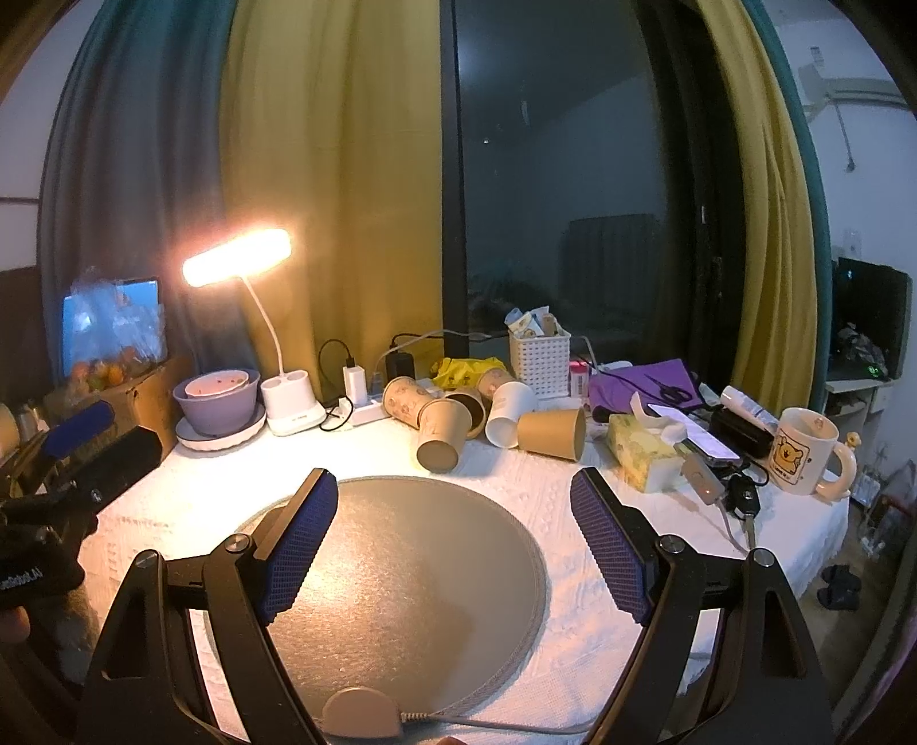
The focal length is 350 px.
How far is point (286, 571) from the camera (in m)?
0.072
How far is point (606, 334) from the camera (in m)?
1.007
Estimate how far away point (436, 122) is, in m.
0.467
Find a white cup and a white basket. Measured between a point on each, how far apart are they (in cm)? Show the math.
White cup: at (514, 399), depth ≈ 48.5 cm
White basket: at (539, 360), depth ≈ 60.1 cm
Offset in the image plane ≈ 8.8 cm
Depth offset = 60.1 − 48.5 = 11.6 cm
Total distance = √(offset in the image plane² + depth offset²) = √(8.8² + 11.6²) = 14.6 cm
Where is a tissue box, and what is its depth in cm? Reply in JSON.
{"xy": [651, 464], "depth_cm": 33.3}
